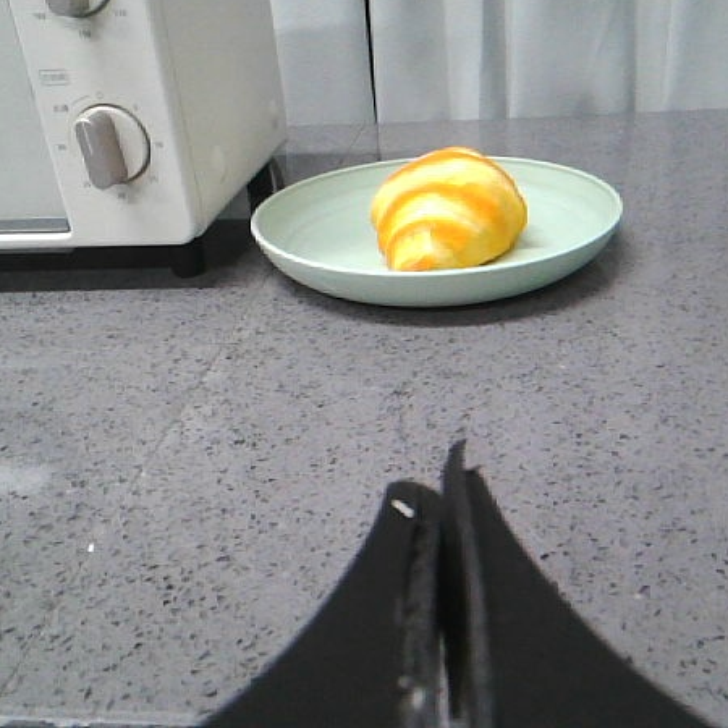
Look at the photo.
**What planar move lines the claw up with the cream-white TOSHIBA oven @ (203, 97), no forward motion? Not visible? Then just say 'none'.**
Relative to where the gripper currently aims, the cream-white TOSHIBA oven @ (203, 97) lies 0.115 metres left and 0.035 metres up.

